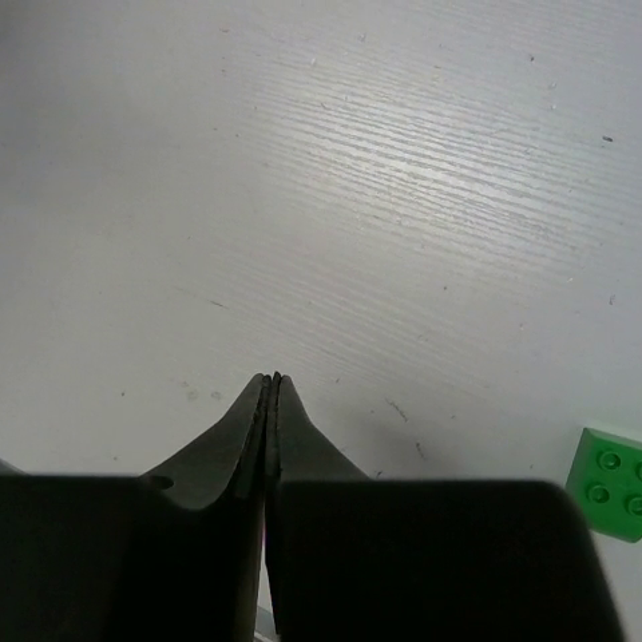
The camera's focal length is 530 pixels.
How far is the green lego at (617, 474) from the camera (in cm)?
24.3
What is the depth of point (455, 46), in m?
0.252
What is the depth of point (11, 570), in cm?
3.0
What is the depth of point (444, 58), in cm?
25.3
